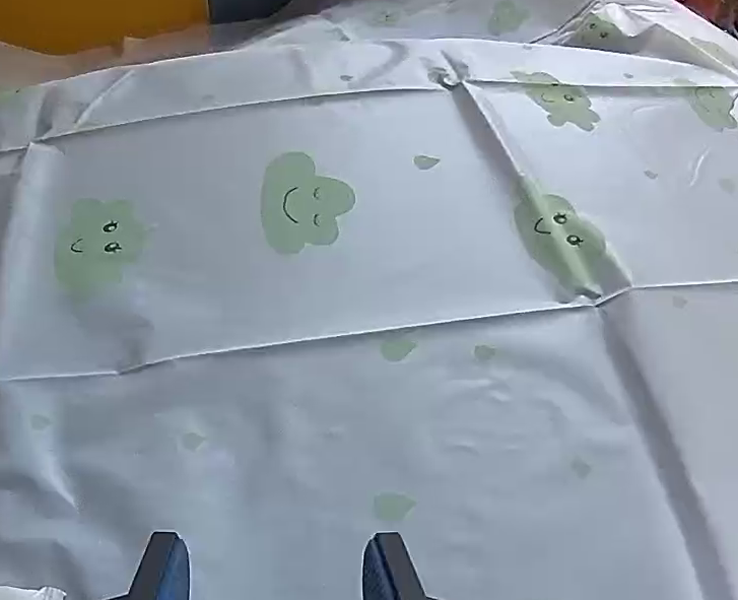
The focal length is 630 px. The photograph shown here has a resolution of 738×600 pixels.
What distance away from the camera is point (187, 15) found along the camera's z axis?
791mm

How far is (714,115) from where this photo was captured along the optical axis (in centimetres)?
37.0

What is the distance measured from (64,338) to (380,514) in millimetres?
144

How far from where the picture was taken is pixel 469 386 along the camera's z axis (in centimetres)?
23.0

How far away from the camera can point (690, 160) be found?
1.100 ft

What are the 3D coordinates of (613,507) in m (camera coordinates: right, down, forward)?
(0.089, 0.070, 0.201)

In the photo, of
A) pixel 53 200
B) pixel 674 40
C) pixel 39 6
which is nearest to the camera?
pixel 53 200

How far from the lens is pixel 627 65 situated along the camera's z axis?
1.315ft

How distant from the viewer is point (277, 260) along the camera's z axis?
0.868 ft

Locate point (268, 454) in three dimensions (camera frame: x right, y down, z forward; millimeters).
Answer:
(-34, 53, 206)

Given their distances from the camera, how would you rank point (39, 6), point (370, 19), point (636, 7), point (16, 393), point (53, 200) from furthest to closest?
point (39, 6), point (370, 19), point (636, 7), point (53, 200), point (16, 393)

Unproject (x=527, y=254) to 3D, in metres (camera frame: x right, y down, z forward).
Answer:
(0.072, -0.021, 0.275)

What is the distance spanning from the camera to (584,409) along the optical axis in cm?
22.6

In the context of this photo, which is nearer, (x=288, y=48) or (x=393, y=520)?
(x=393, y=520)

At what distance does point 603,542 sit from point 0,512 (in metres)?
0.212

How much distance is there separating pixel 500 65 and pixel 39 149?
0.285 m

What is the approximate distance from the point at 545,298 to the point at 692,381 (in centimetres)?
7.3

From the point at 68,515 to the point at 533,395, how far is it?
0.571ft

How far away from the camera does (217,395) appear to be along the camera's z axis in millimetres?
220

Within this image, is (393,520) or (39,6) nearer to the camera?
(393,520)

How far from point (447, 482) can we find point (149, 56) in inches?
28.35

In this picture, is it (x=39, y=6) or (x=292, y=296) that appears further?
(x=39, y=6)

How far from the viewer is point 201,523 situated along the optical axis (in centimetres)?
18.8
